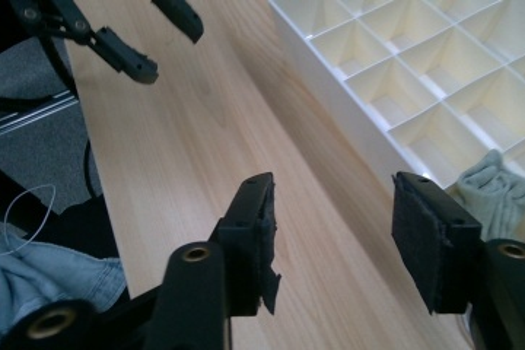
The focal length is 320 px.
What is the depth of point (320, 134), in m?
0.29
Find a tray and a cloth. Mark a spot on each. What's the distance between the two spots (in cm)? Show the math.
Tray: at (334, 88), depth ≈ 23.5 cm
Cloth: at (493, 193), depth ≈ 20.4 cm
Difference across the image ≈ 12.6 cm
Depth difference = 23.5 − 20.4 = 3.1 cm
Distance = √(difference across the image² + depth difference²) = √(12.6² + 3.1²) = 13.0 cm
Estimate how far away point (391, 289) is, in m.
0.23
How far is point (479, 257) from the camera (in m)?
0.07
